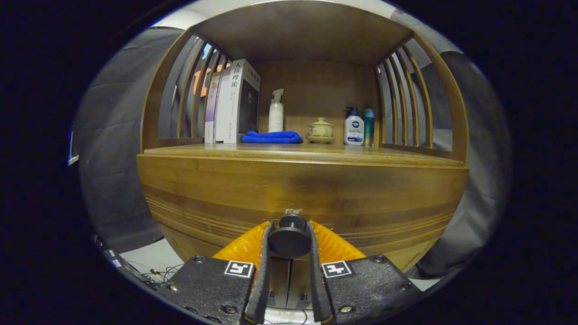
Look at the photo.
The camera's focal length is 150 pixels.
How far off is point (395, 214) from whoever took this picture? 129 mm
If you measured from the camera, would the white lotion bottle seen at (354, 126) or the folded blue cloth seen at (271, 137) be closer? the folded blue cloth
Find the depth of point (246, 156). 147 mm
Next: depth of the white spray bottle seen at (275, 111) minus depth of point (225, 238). 273 mm
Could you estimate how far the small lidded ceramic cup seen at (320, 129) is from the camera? 390 mm
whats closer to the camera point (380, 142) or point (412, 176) point (412, 176)
